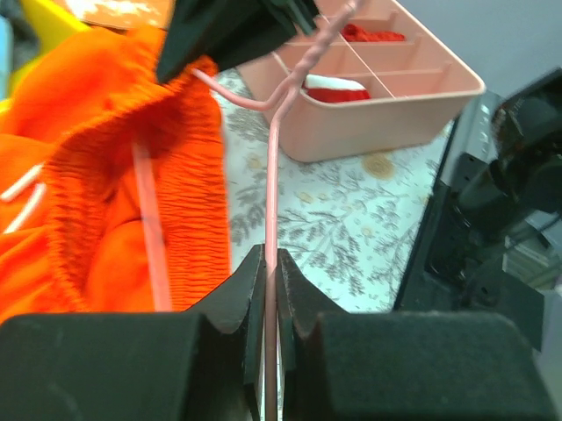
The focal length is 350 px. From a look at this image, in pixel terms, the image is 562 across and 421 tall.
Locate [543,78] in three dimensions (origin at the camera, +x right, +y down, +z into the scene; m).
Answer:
(0.217, -0.109, 0.274)

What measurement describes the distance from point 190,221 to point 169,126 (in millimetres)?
66

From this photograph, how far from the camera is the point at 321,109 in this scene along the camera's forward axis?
11.59 inches

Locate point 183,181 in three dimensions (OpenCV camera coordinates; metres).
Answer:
(-0.062, -0.022, 0.236)

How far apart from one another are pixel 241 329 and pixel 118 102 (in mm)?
193

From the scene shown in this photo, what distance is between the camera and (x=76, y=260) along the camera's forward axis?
218mm

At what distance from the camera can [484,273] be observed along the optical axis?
0.327 meters

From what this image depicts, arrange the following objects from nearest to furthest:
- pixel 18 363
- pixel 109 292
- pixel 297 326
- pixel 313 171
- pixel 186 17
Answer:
1. pixel 18 363
2. pixel 297 326
3. pixel 186 17
4. pixel 109 292
5. pixel 313 171

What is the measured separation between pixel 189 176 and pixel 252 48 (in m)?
0.092

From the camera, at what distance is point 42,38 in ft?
1.183

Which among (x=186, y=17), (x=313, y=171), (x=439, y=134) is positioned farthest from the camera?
(x=439, y=134)

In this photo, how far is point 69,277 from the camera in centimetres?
21.1

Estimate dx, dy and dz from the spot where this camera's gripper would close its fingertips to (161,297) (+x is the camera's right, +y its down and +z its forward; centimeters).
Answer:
(-7.3, 3.7, 7.6)

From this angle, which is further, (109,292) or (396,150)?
(396,150)

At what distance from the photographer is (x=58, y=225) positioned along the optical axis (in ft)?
0.697

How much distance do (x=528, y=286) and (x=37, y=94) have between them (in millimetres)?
463

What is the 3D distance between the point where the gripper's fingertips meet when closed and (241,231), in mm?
154

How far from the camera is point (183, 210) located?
0.777 ft

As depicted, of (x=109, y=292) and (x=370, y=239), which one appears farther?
(x=370, y=239)

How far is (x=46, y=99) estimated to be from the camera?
0.259m

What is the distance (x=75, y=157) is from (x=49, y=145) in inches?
2.58

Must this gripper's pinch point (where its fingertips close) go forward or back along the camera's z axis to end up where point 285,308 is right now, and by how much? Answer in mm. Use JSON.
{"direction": "back", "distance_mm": 62}

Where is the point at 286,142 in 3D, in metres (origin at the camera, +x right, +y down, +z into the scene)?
(0.013, -0.072, 0.351)

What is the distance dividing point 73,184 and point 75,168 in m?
0.010

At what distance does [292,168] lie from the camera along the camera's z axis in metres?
0.358

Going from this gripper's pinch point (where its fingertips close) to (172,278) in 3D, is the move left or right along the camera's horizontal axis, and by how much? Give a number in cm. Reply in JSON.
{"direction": "left", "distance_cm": 6.7}

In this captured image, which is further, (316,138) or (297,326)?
(316,138)
